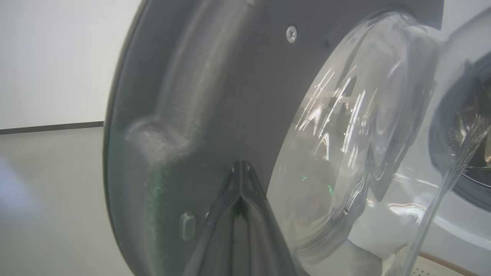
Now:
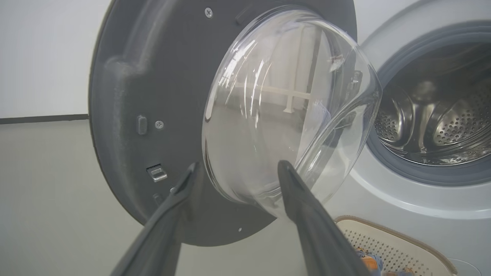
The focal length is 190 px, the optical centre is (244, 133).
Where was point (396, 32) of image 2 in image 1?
out of view
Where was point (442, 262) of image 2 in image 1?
out of view
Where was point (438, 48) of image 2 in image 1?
out of view
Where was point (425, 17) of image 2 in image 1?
out of view
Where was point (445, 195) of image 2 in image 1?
out of view
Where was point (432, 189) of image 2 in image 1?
out of view
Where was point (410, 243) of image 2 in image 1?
out of view
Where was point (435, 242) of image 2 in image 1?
out of view
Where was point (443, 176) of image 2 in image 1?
out of view
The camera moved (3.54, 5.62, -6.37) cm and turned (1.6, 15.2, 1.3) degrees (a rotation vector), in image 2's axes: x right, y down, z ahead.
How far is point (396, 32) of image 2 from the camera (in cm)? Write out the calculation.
Match in image 1: out of view, so can't triangulate
Depth ≈ 33.8 cm
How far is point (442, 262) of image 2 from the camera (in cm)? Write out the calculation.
Match in image 1: out of view, so can't triangulate
Depth ≈ 41.8 cm
